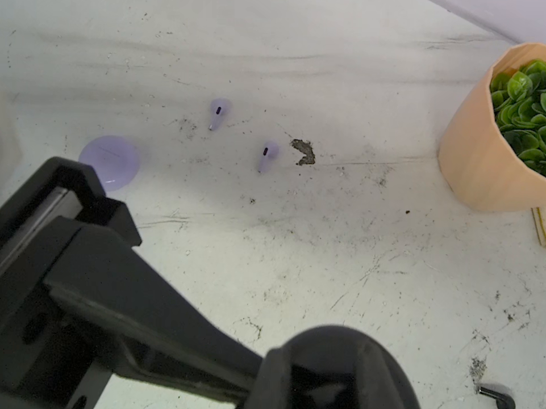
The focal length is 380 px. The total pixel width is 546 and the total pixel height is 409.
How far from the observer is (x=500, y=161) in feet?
0.97

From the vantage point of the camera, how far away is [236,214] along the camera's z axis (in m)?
0.38

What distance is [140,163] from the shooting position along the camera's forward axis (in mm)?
386

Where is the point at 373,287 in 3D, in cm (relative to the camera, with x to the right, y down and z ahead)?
(9.8, 7.3, 37.1)

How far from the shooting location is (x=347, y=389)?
0.321 feet

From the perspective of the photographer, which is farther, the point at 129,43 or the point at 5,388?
the point at 129,43

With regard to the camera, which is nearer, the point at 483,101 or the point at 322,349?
the point at 322,349

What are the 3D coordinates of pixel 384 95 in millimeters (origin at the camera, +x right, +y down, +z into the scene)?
(132, -120, 425)

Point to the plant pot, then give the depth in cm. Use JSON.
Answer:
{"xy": [482, 167], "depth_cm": 32.0}

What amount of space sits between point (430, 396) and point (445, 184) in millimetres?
192

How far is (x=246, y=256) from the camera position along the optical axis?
371 mm

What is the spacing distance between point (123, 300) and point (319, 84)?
1.166ft

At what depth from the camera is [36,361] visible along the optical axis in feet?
0.39

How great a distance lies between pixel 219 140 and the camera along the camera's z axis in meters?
0.40

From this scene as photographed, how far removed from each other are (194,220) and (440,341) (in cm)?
25.4

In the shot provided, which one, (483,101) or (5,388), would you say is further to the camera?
(483,101)

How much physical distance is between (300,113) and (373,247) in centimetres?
15.4

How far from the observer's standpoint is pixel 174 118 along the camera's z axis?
40.1cm

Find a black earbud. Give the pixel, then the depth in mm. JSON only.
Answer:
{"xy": [501, 399], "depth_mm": 345}
